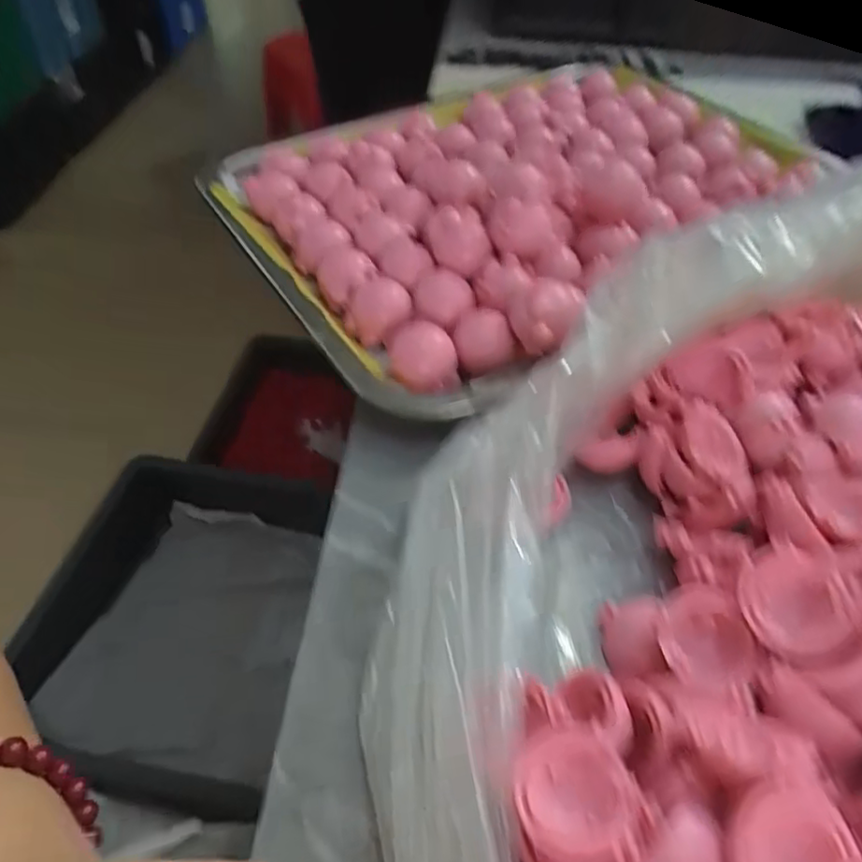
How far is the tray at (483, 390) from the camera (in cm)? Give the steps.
Endpoints: (209, 206), (842, 166)
True span ~ 36.9 cm
Span in the image = sqrt((842 - 209)**2 + (206 - 166)**2) = 634 px
Focal length ~ 650 px
Depth = focal length * true span / span in the image = 650 * 36.9 / 634 = 37.8 cm
